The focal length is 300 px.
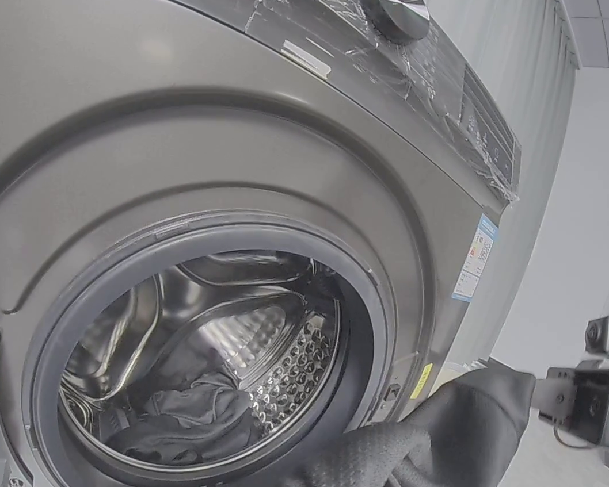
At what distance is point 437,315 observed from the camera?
0.32m

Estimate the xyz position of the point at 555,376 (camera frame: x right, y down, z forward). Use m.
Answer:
(0.174, 0.087, 0.150)

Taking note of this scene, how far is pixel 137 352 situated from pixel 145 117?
0.41 m

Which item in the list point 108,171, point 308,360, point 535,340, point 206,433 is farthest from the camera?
point 535,340

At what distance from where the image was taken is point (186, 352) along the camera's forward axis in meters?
0.50

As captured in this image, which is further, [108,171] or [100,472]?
[100,472]

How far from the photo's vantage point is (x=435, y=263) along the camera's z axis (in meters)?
0.29

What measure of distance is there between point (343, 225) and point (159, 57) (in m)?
0.16

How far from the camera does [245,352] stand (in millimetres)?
563

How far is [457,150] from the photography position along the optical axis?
0.845 feet

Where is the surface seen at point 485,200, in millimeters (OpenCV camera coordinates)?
(206, -56, 311)

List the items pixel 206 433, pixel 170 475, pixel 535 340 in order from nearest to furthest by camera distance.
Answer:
1. pixel 170 475
2. pixel 206 433
3. pixel 535 340

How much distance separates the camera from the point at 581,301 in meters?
1.60

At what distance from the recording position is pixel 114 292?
0.491ft

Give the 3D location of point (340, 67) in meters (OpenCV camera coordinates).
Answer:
(0.020, -0.112, 0.178)

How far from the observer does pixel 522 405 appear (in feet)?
0.46

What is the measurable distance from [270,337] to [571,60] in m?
3.09

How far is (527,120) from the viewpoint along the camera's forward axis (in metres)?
1.45

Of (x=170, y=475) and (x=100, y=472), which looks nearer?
(x=100, y=472)

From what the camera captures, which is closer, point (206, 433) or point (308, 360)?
point (206, 433)

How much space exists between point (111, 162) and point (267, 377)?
1.705 feet

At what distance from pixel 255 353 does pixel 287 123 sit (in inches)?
19.54

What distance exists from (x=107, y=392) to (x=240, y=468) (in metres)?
0.28
